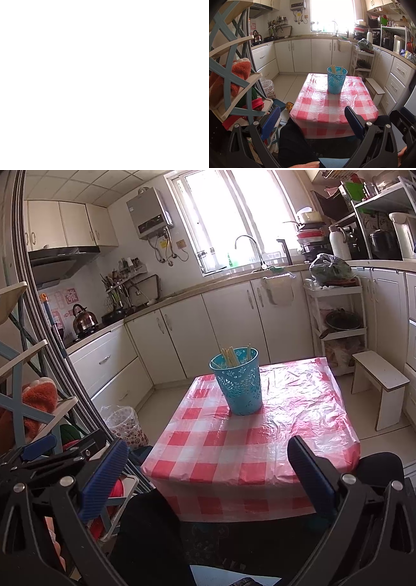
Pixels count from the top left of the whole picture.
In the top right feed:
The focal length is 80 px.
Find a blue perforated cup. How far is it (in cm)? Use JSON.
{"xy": [336, 80], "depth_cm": 46.2}
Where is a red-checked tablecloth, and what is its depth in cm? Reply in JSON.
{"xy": [325, 109], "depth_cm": 42.2}
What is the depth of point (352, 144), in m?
0.52
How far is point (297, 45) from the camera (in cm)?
130.6
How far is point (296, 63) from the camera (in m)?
1.52
